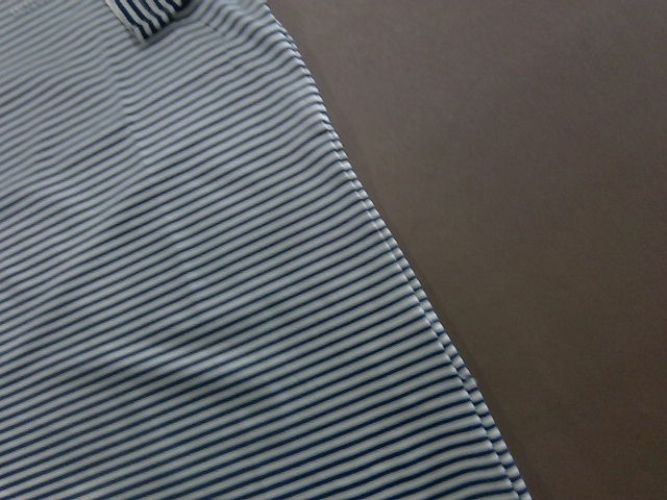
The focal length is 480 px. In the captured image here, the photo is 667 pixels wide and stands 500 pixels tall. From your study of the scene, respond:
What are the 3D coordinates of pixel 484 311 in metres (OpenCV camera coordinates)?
(0.076, 0.032, 0.246)

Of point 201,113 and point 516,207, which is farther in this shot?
point 201,113

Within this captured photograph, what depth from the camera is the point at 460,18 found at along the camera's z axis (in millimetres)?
268

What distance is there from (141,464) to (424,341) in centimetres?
16.6

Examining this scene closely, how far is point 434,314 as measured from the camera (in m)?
0.247

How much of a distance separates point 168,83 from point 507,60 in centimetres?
19.8

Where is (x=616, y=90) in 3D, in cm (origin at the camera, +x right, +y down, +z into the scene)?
(14.5, -8.1, 24.7)

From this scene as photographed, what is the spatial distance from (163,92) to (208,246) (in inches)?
4.04

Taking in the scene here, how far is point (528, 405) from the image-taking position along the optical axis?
0.235 m

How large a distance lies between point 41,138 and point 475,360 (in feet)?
0.965

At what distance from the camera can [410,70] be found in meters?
0.270

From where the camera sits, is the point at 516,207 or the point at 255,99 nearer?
the point at 516,207

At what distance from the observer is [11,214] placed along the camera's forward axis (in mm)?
303

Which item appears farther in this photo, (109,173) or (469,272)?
(109,173)

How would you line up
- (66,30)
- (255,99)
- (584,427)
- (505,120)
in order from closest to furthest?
(584,427) < (505,120) < (255,99) < (66,30)

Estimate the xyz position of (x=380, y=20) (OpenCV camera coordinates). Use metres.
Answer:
(0.026, -0.131, 0.277)

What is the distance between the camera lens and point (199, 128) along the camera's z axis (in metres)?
0.285

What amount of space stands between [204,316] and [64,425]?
10.2 centimetres

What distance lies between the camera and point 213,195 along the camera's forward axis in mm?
275

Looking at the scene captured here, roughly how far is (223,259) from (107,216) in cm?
7.7

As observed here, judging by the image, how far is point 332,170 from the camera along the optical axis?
0.263 metres

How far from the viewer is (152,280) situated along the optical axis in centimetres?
27.5

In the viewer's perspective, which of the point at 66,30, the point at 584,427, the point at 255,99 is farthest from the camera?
the point at 66,30
